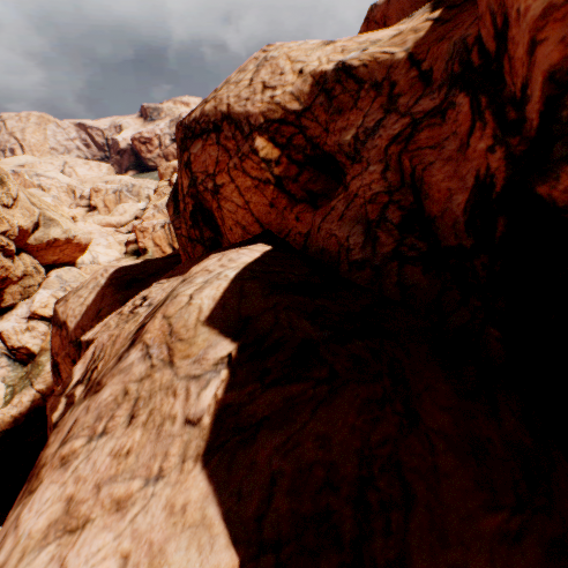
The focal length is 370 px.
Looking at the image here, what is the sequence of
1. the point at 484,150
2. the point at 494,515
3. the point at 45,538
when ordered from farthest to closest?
the point at 484,150, the point at 45,538, the point at 494,515

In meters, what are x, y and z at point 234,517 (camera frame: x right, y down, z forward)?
(-0.60, 2.91, 4.81)

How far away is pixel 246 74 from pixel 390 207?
26.7 feet

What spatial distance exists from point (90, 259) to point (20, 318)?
12.3 m

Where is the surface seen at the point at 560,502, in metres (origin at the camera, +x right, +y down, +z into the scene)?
(3.02, 2.38, 3.94)

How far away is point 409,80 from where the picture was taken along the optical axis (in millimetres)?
8701

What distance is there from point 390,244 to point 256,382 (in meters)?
4.56

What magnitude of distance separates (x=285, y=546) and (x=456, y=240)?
6251 mm

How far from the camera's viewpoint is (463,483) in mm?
4178

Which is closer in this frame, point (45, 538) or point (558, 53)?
point (558, 53)

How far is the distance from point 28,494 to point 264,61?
13.6 m

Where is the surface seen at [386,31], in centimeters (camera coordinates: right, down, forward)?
(356, -878, 1224)

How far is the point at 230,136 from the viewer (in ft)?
40.7

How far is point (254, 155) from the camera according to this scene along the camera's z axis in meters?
11.5

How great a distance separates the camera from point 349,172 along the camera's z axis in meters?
9.76

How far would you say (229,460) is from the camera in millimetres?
5427

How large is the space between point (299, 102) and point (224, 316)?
7265mm

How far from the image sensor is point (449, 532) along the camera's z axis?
3924mm

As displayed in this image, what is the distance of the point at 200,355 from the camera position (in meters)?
7.22

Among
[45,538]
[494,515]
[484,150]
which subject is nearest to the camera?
[494,515]

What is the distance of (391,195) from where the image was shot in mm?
8762

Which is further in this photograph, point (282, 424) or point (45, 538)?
point (45, 538)
